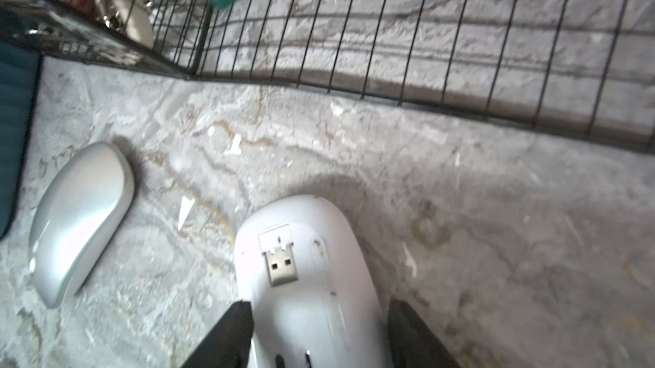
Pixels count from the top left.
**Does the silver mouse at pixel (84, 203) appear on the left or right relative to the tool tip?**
left

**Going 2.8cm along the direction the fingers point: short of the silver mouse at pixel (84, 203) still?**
yes

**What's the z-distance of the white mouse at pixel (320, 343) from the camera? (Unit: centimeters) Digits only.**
8.4

